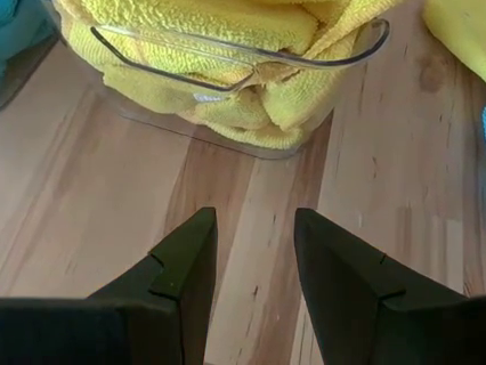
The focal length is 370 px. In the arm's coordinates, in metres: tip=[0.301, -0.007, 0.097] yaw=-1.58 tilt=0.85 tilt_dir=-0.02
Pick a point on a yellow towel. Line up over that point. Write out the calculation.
Yellow towel: at (476, 23)
Spot straight below the gripper: (243, 289)
Error right in the picture ≈ 0.175 m
Error up in the picture ≈ 0.187 m
Picture right, in the arm's axes = (cos(yaw), sin(yaw)) = (cos(-1.58), sin(-1.58)) = (-0.009, -1.000)
Picture up, in the arm's axes = (-sin(yaw), cos(yaw)) = (1.000, -0.009)
Move = error right × picture right + error up × picture up = 0.175 × (-0.009, -1.000) + 0.187 × (1.000, -0.009) = (0.185, -0.177) m
Goal = tip + move = (0.301, -0.007) + (0.185, -0.177) = (0.486, -0.184) m
Length of the move = √(0.185² + (-0.177)²) = 0.256 m
Lined up already (within 0.02 m)? 0.256 ≥ 0.02, so no
